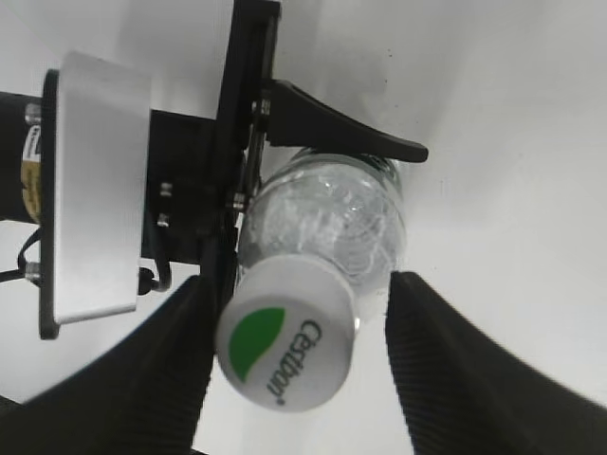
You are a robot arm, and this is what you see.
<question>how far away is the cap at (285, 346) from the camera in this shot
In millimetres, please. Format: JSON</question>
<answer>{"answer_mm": 88}</answer>
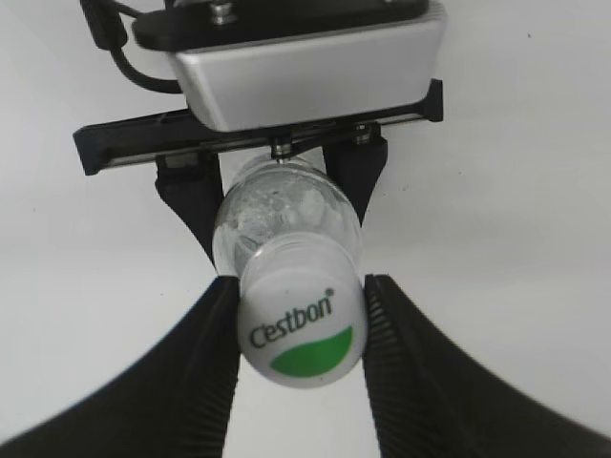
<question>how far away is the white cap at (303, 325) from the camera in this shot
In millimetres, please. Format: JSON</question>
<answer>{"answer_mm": 98}</answer>
